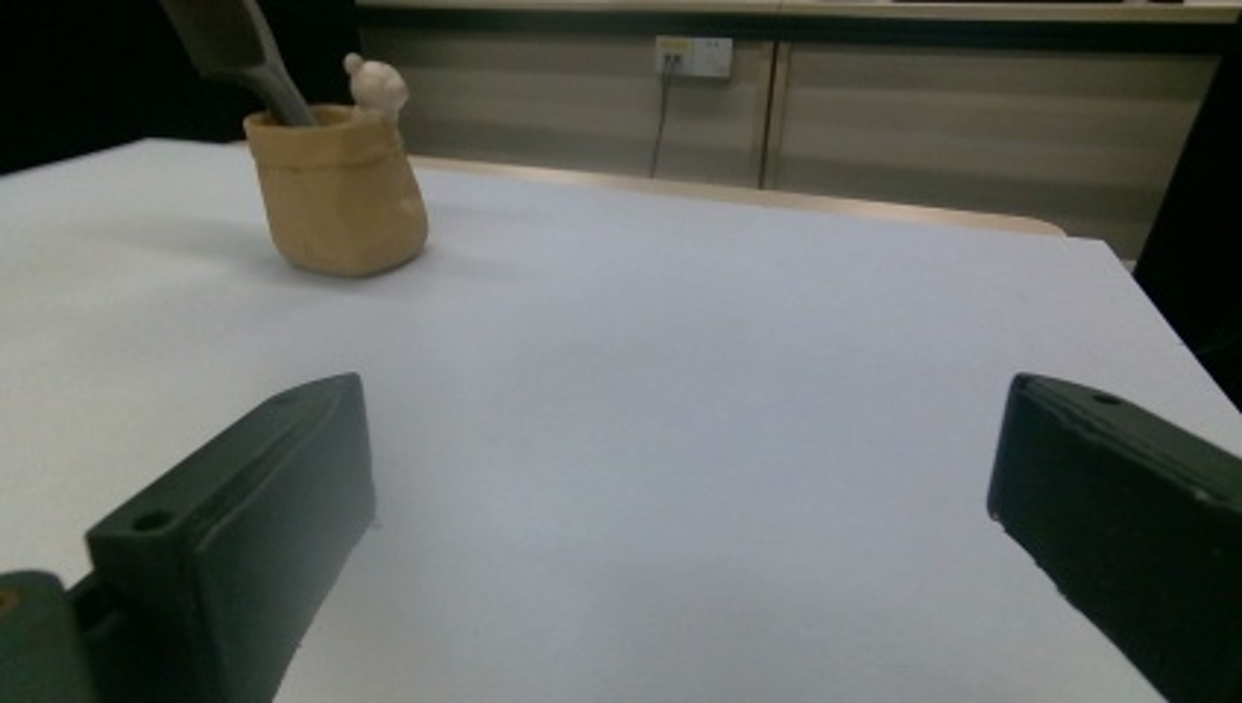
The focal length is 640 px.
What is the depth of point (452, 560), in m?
0.183
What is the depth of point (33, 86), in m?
0.810
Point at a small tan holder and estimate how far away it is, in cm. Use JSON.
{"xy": [344, 197], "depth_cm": 31.9}
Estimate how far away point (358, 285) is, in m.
0.336
